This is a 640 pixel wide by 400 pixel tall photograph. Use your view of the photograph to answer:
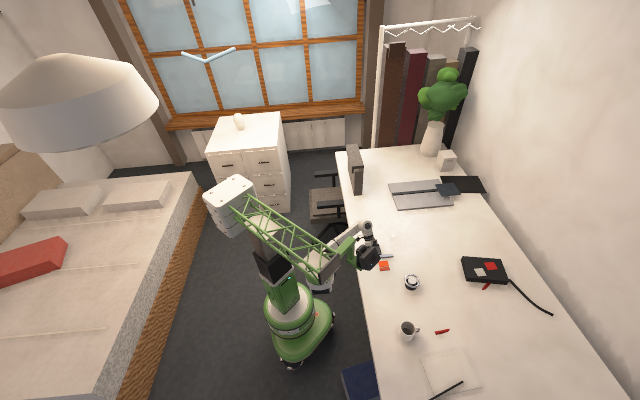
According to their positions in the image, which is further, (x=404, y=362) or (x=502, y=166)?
(x=502, y=166)

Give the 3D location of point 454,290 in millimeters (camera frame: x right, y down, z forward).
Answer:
(917, 617, 1877)

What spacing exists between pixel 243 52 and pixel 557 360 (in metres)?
4.062

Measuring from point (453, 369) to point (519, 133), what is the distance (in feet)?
5.770

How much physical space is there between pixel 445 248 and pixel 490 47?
5.802 ft

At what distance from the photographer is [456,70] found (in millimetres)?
2560

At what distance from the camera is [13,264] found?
2299 millimetres

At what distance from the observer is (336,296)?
8.803ft

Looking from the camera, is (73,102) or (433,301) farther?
(433,301)

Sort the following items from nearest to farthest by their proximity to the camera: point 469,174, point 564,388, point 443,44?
point 564,388
point 469,174
point 443,44

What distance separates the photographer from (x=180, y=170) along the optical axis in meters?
4.390

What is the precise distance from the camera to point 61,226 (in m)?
2.778

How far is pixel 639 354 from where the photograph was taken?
143.0 cm

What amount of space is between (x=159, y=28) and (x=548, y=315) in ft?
14.920

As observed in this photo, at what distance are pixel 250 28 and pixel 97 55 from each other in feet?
6.372

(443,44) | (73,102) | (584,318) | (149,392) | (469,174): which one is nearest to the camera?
(73,102)

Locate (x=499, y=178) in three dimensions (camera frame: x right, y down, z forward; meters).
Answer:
(1.565, -0.187, 2.401)

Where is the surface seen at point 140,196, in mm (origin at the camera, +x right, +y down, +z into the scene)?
(-1860, -36, 2852)

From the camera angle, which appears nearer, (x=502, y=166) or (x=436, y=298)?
(x=436, y=298)

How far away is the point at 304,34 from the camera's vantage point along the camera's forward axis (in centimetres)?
334.5

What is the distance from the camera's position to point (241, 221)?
1530mm

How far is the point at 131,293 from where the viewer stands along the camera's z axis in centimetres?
217.7

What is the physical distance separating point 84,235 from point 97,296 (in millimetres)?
829
